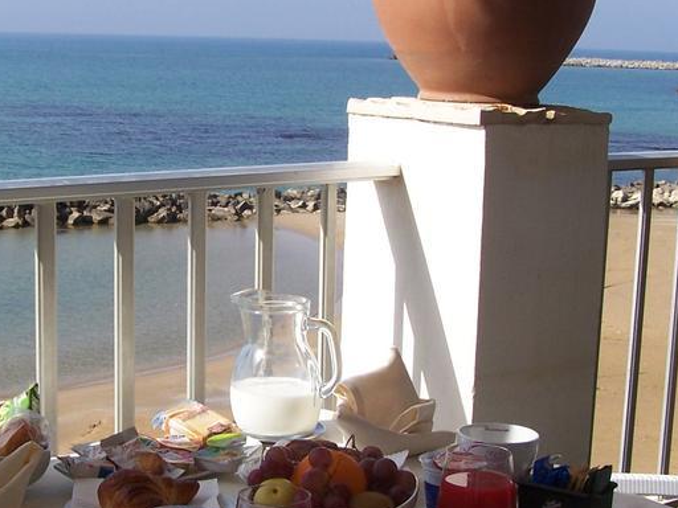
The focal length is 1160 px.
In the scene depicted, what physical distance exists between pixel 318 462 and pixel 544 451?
5.10 ft

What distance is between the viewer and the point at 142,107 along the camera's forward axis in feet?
87.8

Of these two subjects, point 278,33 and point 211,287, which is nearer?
point 211,287

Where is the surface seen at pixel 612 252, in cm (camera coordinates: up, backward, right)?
(2, -1424, 323)

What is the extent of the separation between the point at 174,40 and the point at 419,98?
4251cm

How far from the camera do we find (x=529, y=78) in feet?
8.57

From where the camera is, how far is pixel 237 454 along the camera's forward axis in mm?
1562

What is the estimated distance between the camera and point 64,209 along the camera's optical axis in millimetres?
15539

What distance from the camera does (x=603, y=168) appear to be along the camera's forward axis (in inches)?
108

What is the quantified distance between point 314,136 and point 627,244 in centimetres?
1093

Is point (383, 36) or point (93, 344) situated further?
point (93, 344)

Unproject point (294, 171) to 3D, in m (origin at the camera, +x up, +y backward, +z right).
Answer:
(0.18, -2.49, -0.10)

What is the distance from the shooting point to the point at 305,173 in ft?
8.25

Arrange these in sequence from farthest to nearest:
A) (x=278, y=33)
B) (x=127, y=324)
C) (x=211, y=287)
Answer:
(x=278, y=33) → (x=211, y=287) → (x=127, y=324)

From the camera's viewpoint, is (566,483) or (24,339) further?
(24,339)

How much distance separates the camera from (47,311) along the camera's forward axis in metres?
2.18

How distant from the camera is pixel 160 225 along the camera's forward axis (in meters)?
16.6

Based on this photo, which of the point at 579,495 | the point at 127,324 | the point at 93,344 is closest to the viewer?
the point at 579,495

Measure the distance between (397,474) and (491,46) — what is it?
1.41 metres

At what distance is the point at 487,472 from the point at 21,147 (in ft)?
72.2

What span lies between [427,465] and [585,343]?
1.41 metres

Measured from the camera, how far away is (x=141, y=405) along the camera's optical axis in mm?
6736

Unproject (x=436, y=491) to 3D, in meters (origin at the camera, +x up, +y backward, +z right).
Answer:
(-0.29, -1.42, 0.12)
